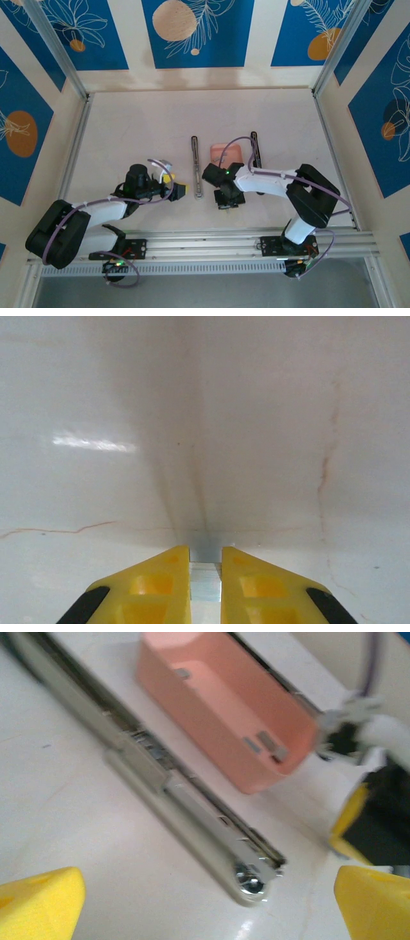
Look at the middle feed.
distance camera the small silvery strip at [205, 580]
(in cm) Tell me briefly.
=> Depth: 10.3 centimetres.
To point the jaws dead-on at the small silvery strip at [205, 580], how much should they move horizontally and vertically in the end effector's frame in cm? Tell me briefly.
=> Go 0.1 centimetres to the left and 1.4 centimetres down.
